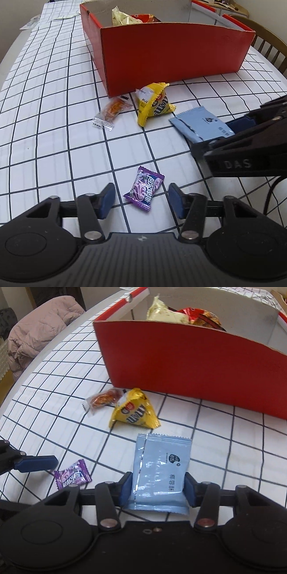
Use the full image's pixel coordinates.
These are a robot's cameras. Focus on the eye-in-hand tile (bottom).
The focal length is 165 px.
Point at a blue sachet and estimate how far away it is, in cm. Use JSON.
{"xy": [161, 470], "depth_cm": 14.0}
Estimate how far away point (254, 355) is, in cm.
12.3
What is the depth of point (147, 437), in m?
0.166
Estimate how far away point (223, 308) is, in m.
0.236
